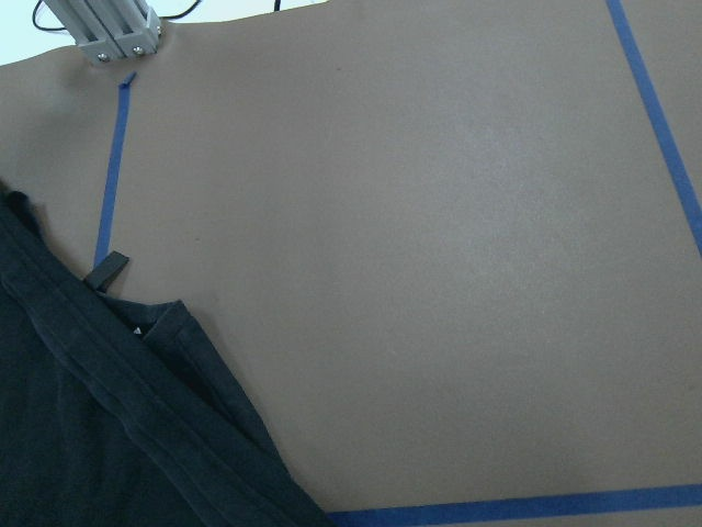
Question: How far away from the viewer does pixel column 48, row 255 sit? Use a full sentence.
Answer: The distance between the camera and pixel column 48, row 255 comes out to 370mm.

Question: Check which of pixel column 278, row 27 and pixel column 143, row 224 is farther from the camera. Use a full sentence.
Answer: Comparing how far pixel column 278, row 27 and pixel column 143, row 224 are from the camera, the farther is pixel column 278, row 27.

Question: Of pixel column 446, row 157 and pixel column 49, row 134, which is a longer way from the camera? Use a full sentence.
Answer: Between pixel column 446, row 157 and pixel column 49, row 134, the one lying at greater depth is pixel column 49, row 134.

Question: How far back from the lens is pixel column 227, row 43? Use a full sentence.
Answer: Pixel column 227, row 43 sits 438mm from the camera.

Question: What's the distance from my viewpoint to pixel column 136, row 478? Use a full sentence.
Answer: Pixel column 136, row 478 appears at a camera distance of 295mm.

Question: Taking depth into account, what's the distance between pixel column 143, row 224 and pixel column 136, row 478? Use a full sentence.
Answer: As the crow flies, pixel column 143, row 224 to pixel column 136, row 478 is 176mm.

Question: Quick check: how far is pixel column 227, row 43 from pixel column 278, row 27? Use a full sentence.
Answer: The estimated distance from pixel column 278, row 27 to pixel column 227, row 43 is 46mm.

